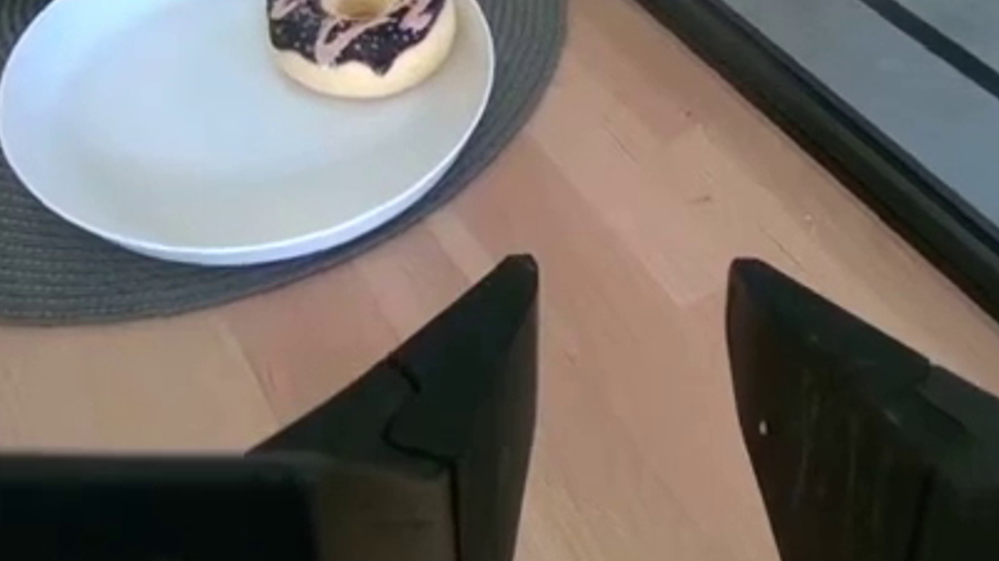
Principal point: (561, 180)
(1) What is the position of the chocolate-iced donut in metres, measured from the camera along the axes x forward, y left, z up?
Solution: (0.354, 0.091, 0.076)
